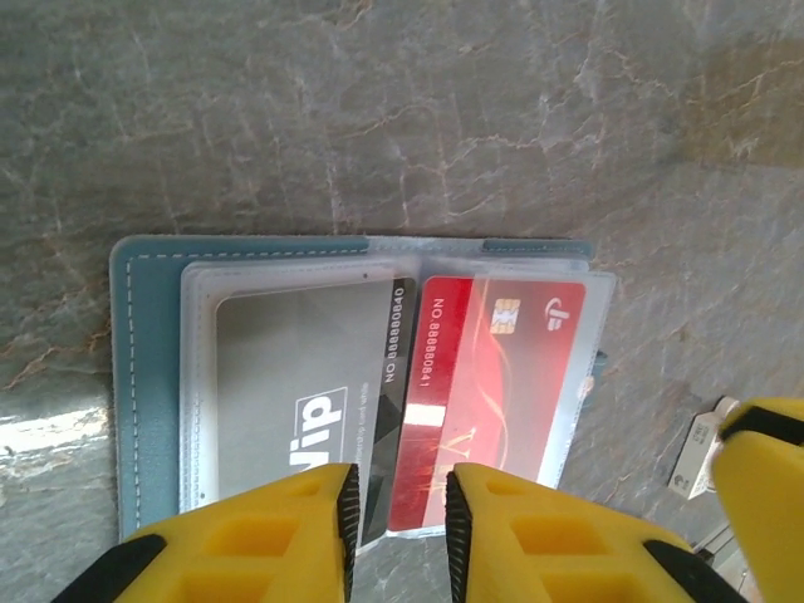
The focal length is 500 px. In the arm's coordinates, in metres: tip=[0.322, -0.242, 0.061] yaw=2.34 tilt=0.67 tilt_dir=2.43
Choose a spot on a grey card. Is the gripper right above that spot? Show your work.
Grey card: at (299, 352)
Where the gripper would land: (308, 400)
Gap right in the picture ≈ -0.001 m
Gap up in the picture ≈ 0.013 m
Picture right, in the arm's axes = (cos(yaw), sin(yaw)) = (cos(2.34), sin(2.34)) = (-0.696, 0.718)
Picture up, in the arm's axes = (-sin(yaw), cos(yaw)) = (-0.718, -0.696)
Move = gap right × picture right + gap up × picture up = -0.001 × (-0.696, 0.718) + 0.013 × (-0.718, -0.696) = (-0.009, -0.010) m
New position = tip + move = (0.322, -0.242) + (-0.009, -0.010) = (0.313, -0.252) m
Distance to move = √((-0.009)² + (-0.010)²) = 0.013 m
Lined up (within 0.02 m)? 0.013 < 0.02, so yes
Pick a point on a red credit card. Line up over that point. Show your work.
Red credit card: at (493, 348)
Where the gripper would land: (308, 400)
Gap right in the picture ≈ 0.057 m
Gap up in the picture ≈ -0.002 m
Picture right, in the arm's axes = (cos(yaw), sin(yaw)) = (cos(2.34), sin(2.34)) = (-0.696, 0.718)
Picture up, in the arm's axes = (-sin(yaw), cos(yaw)) = (-0.718, -0.696)
Move = gap right × picture right + gap up × picture up = 0.057 × (-0.696, 0.718) + (-0.002) × (-0.718, -0.696) = (-0.038, 0.042) m
New position = tip + move = (0.322, -0.242) + (-0.038, 0.042) = (0.284, -0.200) m
Distance to move = √((-0.038)² + 0.042²) = 0.057 m
Already lined up (within 0.02 m)? 0.057 ≥ 0.02, so no
